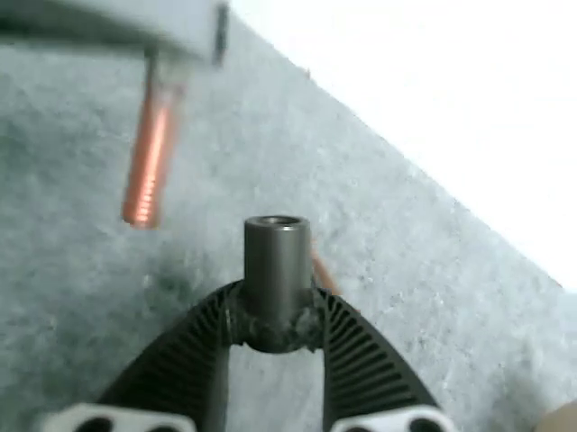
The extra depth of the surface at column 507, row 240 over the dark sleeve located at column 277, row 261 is 31.3 cm.
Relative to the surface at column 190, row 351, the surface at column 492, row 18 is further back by 25.9 cm.
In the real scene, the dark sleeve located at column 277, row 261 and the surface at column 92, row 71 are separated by 23.5 cm, point to point.
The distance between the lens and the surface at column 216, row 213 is 23.5 cm.
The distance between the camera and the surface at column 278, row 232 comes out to 9.9 cm.
